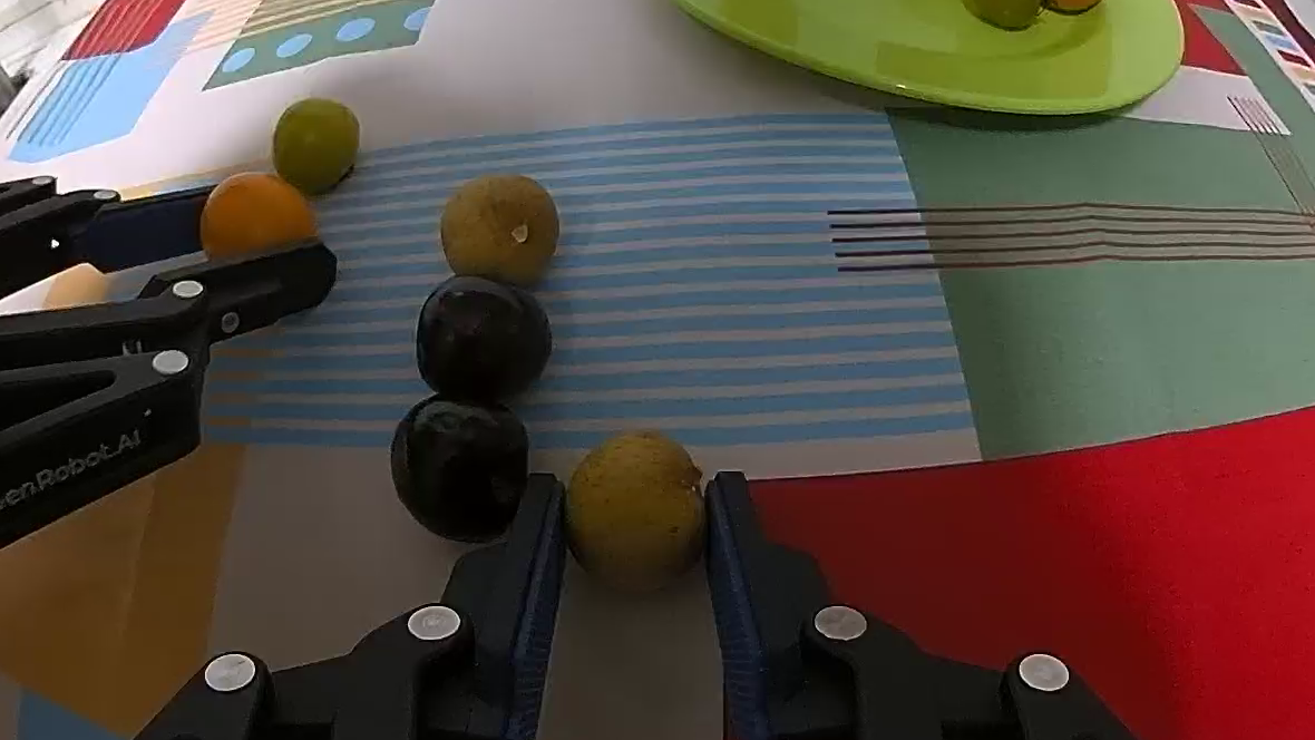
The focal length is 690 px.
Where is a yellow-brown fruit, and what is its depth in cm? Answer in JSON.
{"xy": [633, 524], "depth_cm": 10.3}
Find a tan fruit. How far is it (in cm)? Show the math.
Location: (499, 229)
Edge pixels: (441, 217), (559, 237)
Apparent span = √((559 - 441)² + (237 - 217)²) = 120 px
True span ≈ 2.6 cm
Distance = focal length · true span / apparent span = 690 · 2.6 / 120 = 14.9 cm
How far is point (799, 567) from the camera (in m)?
0.09
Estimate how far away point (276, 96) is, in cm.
22.3
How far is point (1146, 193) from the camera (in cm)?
15.7
